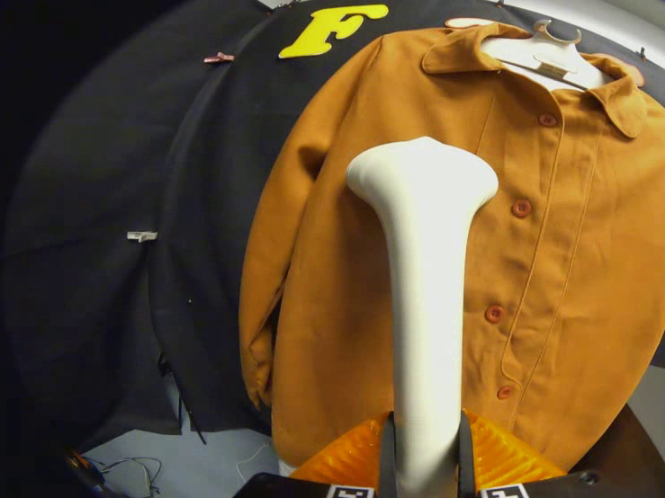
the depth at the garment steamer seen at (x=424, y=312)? 0.115 m
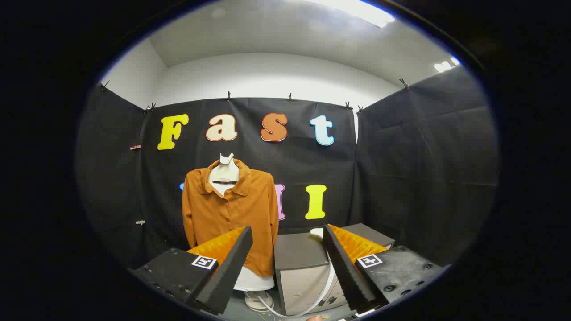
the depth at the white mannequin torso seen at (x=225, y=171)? 0.574 m
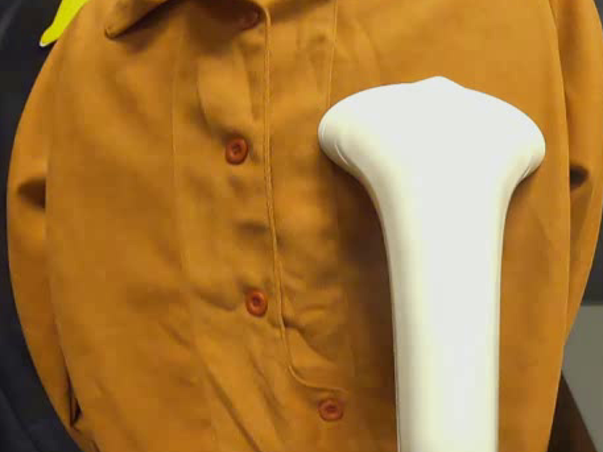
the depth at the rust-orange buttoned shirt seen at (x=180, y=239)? 0.255 m
